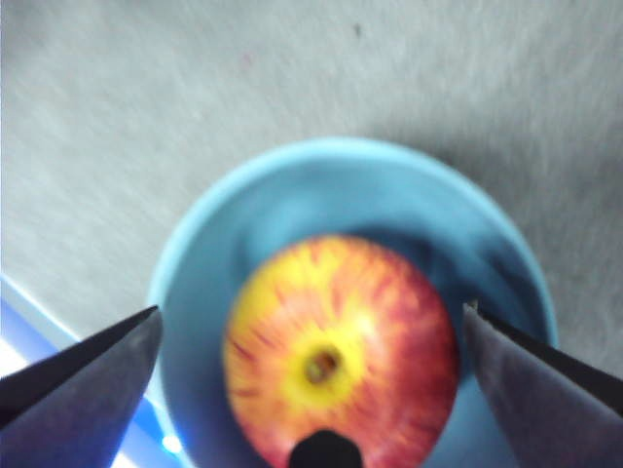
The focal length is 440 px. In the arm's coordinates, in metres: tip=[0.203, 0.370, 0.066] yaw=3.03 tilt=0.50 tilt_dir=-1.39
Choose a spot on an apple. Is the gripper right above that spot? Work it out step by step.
Apple: at (341, 356)
Spot straight below the gripper: (318, 317)
Gap right in the picture ≈ 0.008 m
Gap up in the picture ≈ -0.009 m
Picture right, in the arm's axes = (cos(yaw), sin(yaw)) = (cos(3.03), sin(3.03)) = (-0.994, 0.111)
Picture up, in the arm's axes = (-sin(yaw), cos(yaw)) = (-0.111, -0.994)
Move = gap right * picture right + gap up * picture up = 0.008 * (-0.994, 0.111) + (-0.009) * (-0.111, -0.994) = (-0.007, 0.010) m
New position = tip + move = (0.203, 0.370) + (-0.007, 0.010) = (0.196, 0.380) m
Length of the move = sqrt((-0.007)^2 + 0.010^2) = 0.012 m
Lined up (within 0.02 m)? 0.012 < 0.02, so yes
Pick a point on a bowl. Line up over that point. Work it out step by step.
Bowl: at (219, 229)
Spot straight below the gripper: (318, 317)
Gap right in the picture ≈ -0.034 m
Gap up in the picture ≈ 0.027 m
Picture right, in the arm's axes = (cos(yaw), sin(yaw)) = (cos(3.03), sin(3.03)) = (-0.994, 0.111)
Picture up, in the arm's axes = (-sin(yaw), cos(yaw)) = (-0.111, -0.994)
Move = gap right * picture right + gap up * picture up = -0.034 * (-0.994, 0.111) + 0.027 * (-0.111, -0.994) = (0.031, -0.031) m
New position = tip + move = (0.203, 0.370) + (0.031, -0.031) = (0.234, 0.339) m
Length of the move = sqrt(0.031^2 + (-0.031)^2) = 0.044 m
Already lined up (within 0.02 m)? 0.044 >= 0.02, so no
